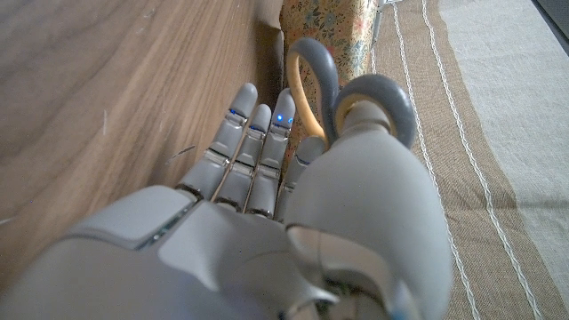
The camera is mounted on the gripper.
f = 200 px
* **camera-to-point at 523,216 distance (cm):** 47
* **the point at 514,52 ↔ the point at 523,216 distance (cm):** 52
* **straight-line distance the point at 235,12 to the point at 382,62 (cm):** 69
* **the point at 382,62 z-depth (cm):** 77
* **the point at 235,12 vs the point at 80,107 nearer:** point at 80,107
